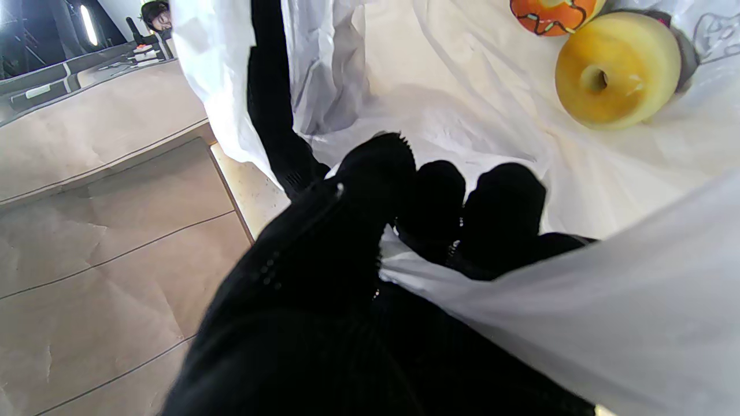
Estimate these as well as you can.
**Question:** What is the distance between the point at (63,190) and the point at (14,397), measured point to point (cm)? Return JSON.
**Answer:** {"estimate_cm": 42.8}

**Question:** Give me the range from the camera to the point at (115,84). Report lengths in cm. Return JSON.
**Answer:** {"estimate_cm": 77.3}

**Question:** Checking: how far is the point at (129,122) from the point at (115,84) (cm)? Return JSON.
**Answer:** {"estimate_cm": 11.2}

**Question:** Camera-to-point at (239,164) range (cm)? Return JSON.
**Answer:** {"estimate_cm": 76.4}

**Question:** Quick one: depth of the point at (14,397) (cm)? Return JSON.
**Answer:** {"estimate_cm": 44.9}

**Question:** Is the point at (253,200) out past 110 cm from the camera? Return JSON.
**Answer:** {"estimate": false}

**Question:** Can you measure the point at (239,164) to the point at (190,207) (cm)? Return JSON.
**Answer:** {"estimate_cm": 15.1}

